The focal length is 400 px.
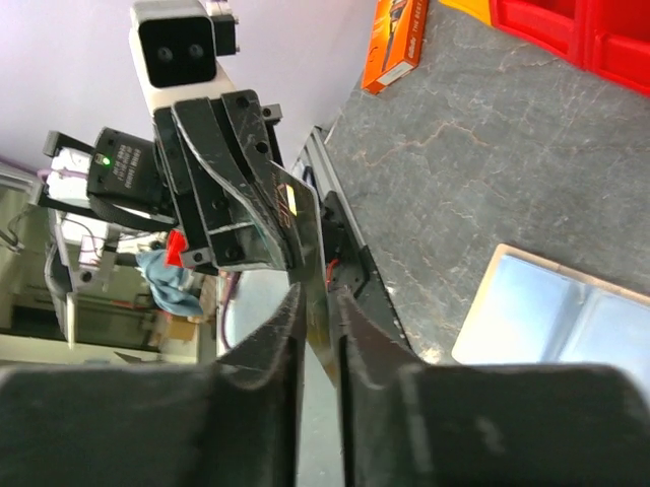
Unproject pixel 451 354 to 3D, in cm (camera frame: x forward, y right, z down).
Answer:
(34.3, 11.1, 9.5)

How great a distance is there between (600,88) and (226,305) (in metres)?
0.854

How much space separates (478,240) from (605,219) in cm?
10.3

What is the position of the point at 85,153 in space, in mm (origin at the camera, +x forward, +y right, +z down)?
(454, -273, -105)

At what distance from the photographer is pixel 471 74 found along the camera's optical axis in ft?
1.331

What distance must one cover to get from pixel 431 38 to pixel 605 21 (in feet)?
0.943

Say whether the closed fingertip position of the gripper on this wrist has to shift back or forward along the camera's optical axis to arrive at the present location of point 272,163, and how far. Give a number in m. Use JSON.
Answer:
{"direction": "forward", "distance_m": 0.066}

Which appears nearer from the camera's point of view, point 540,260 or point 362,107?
point 540,260

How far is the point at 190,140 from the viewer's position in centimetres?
21.7

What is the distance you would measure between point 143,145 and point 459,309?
0.291 m

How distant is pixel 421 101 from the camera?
18.66 inches

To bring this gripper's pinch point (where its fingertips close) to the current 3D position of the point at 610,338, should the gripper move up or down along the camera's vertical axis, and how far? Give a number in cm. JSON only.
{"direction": "down", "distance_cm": 3.7}

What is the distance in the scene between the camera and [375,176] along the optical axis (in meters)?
0.529

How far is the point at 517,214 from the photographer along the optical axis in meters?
0.318

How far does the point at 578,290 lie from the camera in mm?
255

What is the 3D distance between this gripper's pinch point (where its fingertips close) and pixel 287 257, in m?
0.033

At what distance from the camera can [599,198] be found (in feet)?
0.863

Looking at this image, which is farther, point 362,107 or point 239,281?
point 239,281

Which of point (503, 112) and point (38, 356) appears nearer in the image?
point (503, 112)

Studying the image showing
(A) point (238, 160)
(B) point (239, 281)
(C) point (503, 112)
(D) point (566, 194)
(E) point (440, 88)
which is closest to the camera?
(A) point (238, 160)

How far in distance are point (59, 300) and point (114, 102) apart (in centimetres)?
36.4

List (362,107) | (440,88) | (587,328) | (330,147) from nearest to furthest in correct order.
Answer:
1. (587,328)
2. (440,88)
3. (362,107)
4. (330,147)

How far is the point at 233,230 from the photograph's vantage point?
23.3cm

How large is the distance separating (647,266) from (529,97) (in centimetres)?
17.3

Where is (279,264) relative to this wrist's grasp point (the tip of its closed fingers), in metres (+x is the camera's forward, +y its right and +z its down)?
(0.031, -0.018, -0.009)

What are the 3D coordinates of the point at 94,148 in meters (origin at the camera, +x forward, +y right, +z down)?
(0.285, -0.165, -0.070)

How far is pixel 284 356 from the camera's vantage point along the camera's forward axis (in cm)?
8.3
